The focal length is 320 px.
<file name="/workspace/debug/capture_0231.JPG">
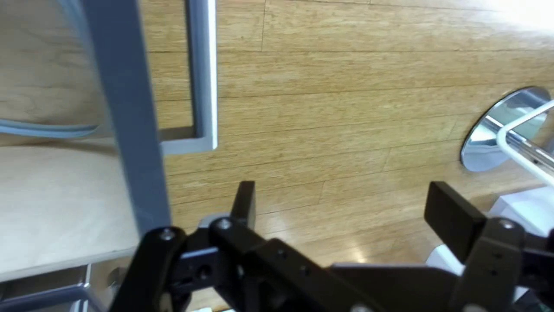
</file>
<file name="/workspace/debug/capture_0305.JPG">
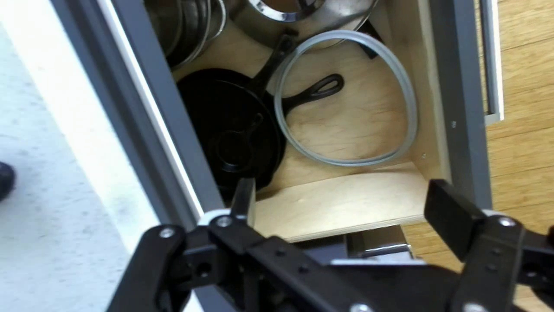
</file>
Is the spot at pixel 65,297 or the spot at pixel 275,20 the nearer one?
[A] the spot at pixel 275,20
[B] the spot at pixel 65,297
[B] the spot at pixel 65,297
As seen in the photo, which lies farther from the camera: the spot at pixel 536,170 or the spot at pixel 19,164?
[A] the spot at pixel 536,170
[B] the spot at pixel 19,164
[A] the spot at pixel 536,170
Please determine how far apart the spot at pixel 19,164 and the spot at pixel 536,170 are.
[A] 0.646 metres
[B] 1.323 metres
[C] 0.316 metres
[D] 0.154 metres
[B] 1.323 metres
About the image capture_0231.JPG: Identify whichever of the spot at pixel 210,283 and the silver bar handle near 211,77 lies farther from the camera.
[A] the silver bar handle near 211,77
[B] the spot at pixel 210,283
[A] the silver bar handle near 211,77
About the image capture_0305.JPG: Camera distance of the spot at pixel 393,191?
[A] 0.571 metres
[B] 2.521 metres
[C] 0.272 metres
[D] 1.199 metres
[A] 0.571 metres
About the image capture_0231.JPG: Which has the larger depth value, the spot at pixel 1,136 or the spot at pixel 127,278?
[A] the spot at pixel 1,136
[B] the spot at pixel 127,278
[A] the spot at pixel 1,136
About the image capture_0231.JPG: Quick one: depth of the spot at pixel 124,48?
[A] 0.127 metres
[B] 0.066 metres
[A] 0.127 metres
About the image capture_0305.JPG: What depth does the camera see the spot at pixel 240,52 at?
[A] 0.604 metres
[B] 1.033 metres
[A] 0.604 metres
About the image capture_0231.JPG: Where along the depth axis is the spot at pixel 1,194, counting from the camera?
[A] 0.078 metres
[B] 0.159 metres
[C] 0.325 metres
[C] 0.325 metres
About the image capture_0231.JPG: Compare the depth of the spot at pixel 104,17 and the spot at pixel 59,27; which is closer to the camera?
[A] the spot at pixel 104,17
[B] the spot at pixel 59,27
[A] the spot at pixel 104,17
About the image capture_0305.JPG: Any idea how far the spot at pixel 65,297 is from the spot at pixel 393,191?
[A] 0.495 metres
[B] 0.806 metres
[A] 0.495 metres
